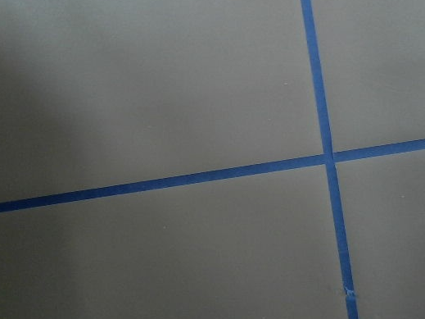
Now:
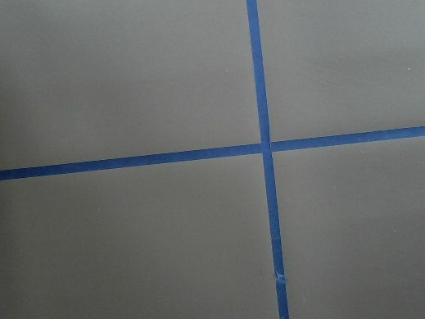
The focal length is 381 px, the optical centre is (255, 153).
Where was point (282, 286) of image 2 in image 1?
[353, 303]
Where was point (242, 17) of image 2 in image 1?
[299, 30]
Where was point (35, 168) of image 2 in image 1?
[103, 188]
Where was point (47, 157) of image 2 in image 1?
[114, 177]
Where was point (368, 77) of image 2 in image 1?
out of view
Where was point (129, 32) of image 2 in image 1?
[189, 52]
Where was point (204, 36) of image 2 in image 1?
[261, 51]
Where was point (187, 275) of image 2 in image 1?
[253, 293]
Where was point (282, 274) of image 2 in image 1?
[351, 290]
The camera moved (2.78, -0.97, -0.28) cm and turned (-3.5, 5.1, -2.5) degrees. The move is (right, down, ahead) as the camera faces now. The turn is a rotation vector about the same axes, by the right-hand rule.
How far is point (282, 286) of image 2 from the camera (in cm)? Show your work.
In image 1: (353, 303)
Lens distortion: small
With the camera's turn undone = (353, 303) rotated by (3.5, -5.1, 2.5) degrees = (310, 278)
Shift in x = 310 - 282 = 28 px
Pixels from centre = 310 - 255 = 55 px
Depth = (focal length * move right - pixels from centre * move ahead) / shift = (381 * 2.78 - 55 * (-0.28)) / 28 = (1059.18 - (-15.4)) / 28 = 1074.58 / 28 = 38.4 cm
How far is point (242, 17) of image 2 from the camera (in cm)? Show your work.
In image 1: (299, 30)
Lens distortion: small
With the camera's turn undone = (299, 30) rotated by (3.5, -5.1, 2.5) degrees = (271, 6)
Shift in x = 271 - 242 = 29 px
Pixels from centre = 271 - 255 = 16 px
Depth = (focal length * move right - pixels from centre * move ahead) / shift = (381 * 2.78 - 16 * (-0.28)) / 29 = (1059.18 - (-4.48)) / 29 = 1063.66 / 29 = 36.7 cm
